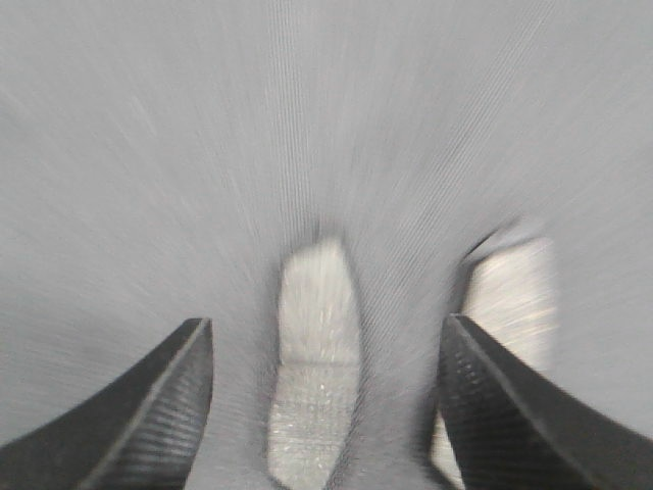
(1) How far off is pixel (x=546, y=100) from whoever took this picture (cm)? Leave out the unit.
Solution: 22.8
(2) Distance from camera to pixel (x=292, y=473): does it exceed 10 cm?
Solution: yes
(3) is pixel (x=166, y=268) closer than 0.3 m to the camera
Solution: yes
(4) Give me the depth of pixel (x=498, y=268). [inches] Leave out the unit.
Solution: 8.3
